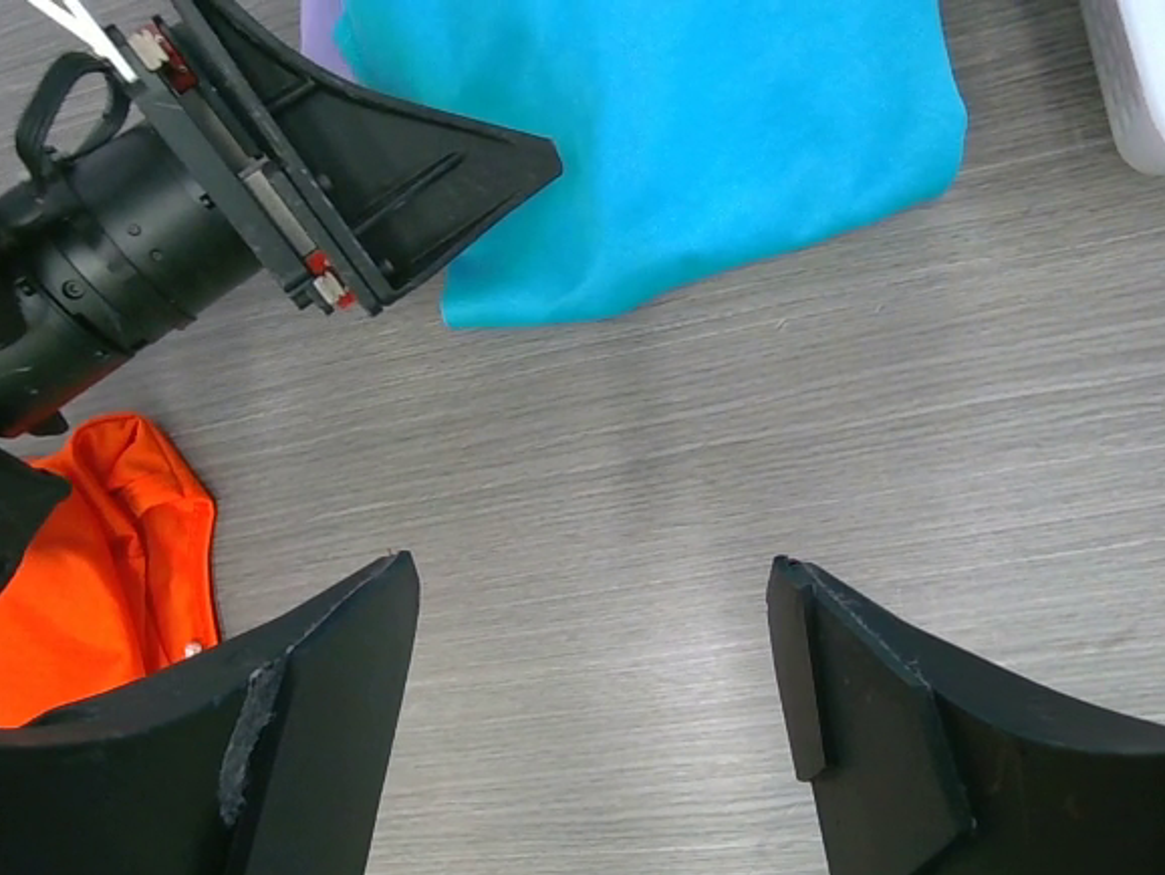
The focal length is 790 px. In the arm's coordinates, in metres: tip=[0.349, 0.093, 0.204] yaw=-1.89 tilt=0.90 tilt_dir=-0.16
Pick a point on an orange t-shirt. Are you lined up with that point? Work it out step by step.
Orange t-shirt: at (109, 599)
Going straight down, the gripper lands at: (691, 529)
Error right in the image ≈ -0.251 m
Error up in the image ≈ -0.032 m
Image right, in the arm's axes = (cos(yaw), sin(yaw)) = (cos(-1.89), sin(-1.89)) = (-0.314, -0.949)
Image up, in the arm's axes = (-sin(yaw), cos(yaw)) = (0.949, -0.314)
Move = error right × image right + error up × image up = -0.251 × (-0.314, -0.949) + (-0.032) × (0.949, -0.314) = (0.048, 0.248) m
Goal = tip + move = (0.349, 0.093) + (0.048, 0.248) = (0.397, 0.341) m
Distance to move = √(0.048² + 0.248²) = 0.253 m
Lined up (within 0.02 m)? 0.253 ≥ 0.02, so no
